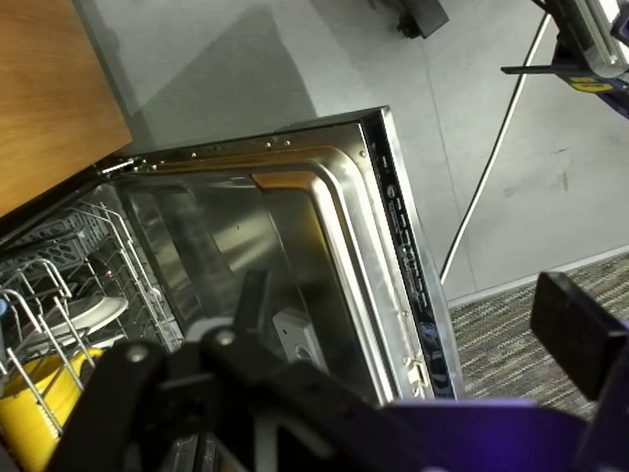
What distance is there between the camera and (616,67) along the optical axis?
35.4 centimetres

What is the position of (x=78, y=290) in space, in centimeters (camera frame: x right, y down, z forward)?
(-42.4, 9.8, 86.3)

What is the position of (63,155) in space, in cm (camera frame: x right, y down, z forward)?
(-34.8, -11.2, 66.7)

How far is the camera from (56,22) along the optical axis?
0.777m

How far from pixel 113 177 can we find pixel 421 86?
735 mm

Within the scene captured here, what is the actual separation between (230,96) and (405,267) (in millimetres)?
745

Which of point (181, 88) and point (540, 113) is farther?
point (540, 113)

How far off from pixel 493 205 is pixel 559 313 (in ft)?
4.041

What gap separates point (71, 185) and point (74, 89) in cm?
15.3

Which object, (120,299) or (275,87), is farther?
(275,87)

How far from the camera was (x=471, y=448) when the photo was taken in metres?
0.083

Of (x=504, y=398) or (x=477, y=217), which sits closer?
(x=477, y=217)

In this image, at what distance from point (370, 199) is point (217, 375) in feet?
1.258

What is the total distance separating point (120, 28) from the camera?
102.7cm

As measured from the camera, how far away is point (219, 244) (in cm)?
73.4

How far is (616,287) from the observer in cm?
142.7

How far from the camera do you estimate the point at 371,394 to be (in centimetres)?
55.9

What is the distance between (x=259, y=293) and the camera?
13.7 centimetres

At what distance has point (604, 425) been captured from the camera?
79 millimetres

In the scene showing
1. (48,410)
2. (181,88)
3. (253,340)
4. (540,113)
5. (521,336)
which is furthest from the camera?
(521,336)

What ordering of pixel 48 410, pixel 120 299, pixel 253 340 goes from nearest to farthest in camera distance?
pixel 253 340, pixel 48 410, pixel 120 299

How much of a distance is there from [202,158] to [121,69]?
0.526 meters

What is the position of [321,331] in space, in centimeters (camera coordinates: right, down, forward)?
(0.8, 11.6, 58.4)
